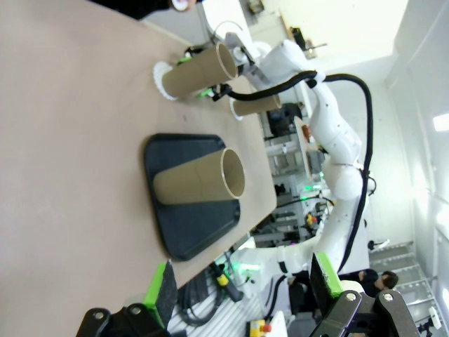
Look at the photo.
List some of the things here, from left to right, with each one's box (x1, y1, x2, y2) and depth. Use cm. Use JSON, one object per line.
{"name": "black tray", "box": [144, 134, 240, 261], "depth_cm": 53.0}
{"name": "white scalloped coaster", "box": [153, 61, 177, 100], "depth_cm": 55.9}

